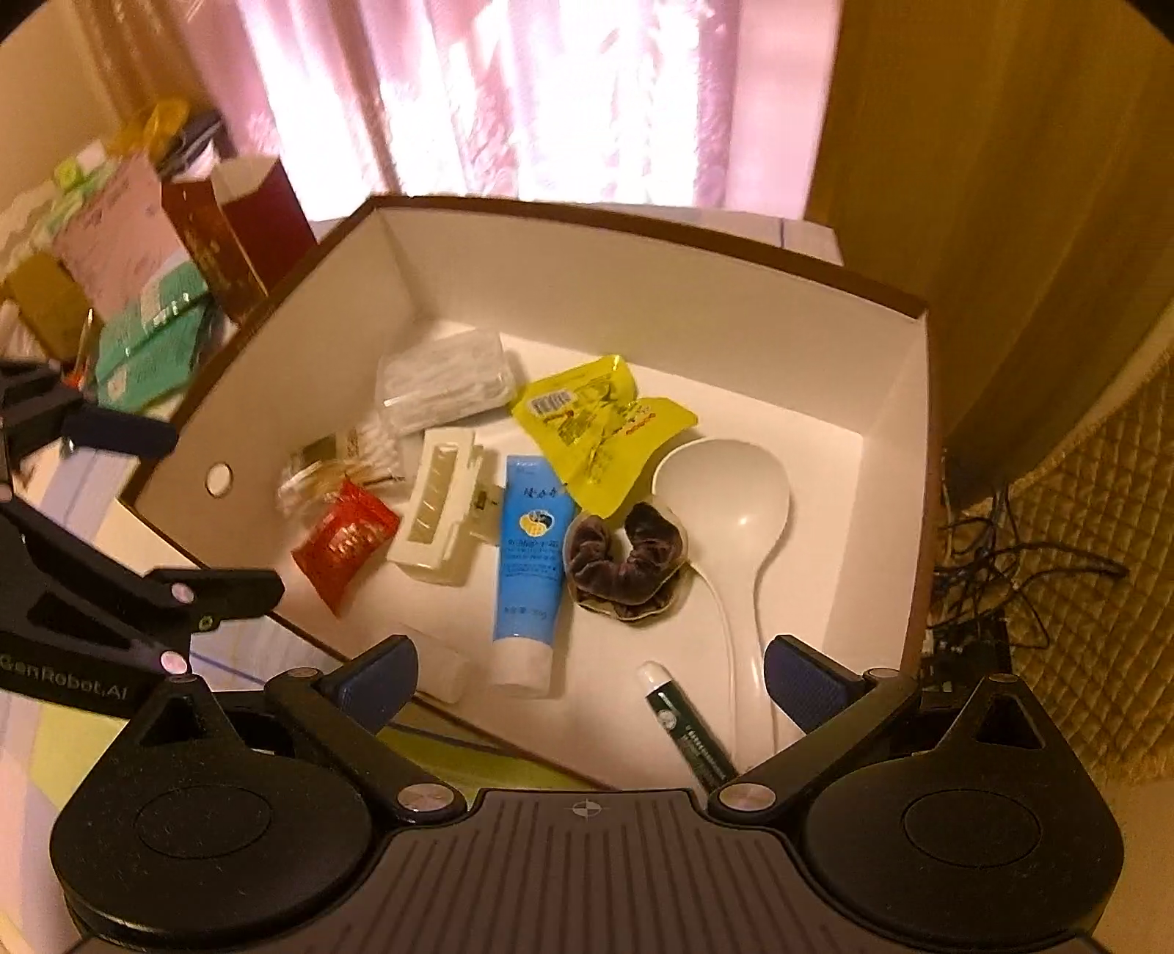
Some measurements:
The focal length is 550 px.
Shove the dark green lip gel tube away from the red sachet at column 356, row 525: does it go left or right in this picture?
Answer: Right
If someone behind the camera can't find the red sachet at column 356, row 525, should I say check to the left or right of the dark green lip gel tube?
Answer: Left
Which of the dark green lip gel tube or the yellow snack packet at column 585, row 415 sits with a smaller gap to the image's lower border?
Answer: The dark green lip gel tube
